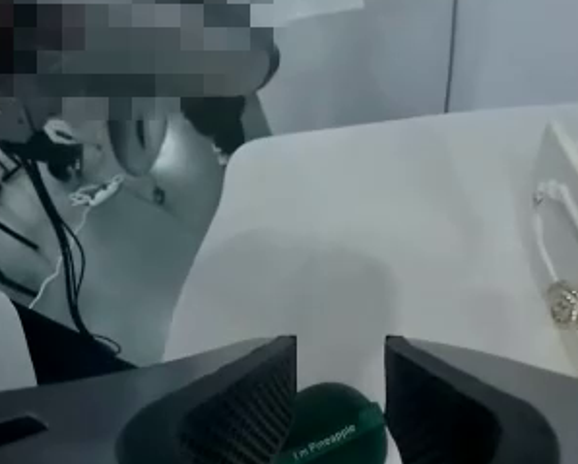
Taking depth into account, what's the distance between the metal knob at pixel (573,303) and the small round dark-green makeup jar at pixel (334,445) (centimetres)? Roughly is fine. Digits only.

12

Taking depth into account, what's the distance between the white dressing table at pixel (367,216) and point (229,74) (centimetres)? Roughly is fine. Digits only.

14

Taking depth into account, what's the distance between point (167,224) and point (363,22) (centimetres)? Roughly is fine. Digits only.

123

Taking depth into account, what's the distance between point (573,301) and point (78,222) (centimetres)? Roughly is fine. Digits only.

201

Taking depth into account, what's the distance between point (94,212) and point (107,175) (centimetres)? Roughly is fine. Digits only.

25

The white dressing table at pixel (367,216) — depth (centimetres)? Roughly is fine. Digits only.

21

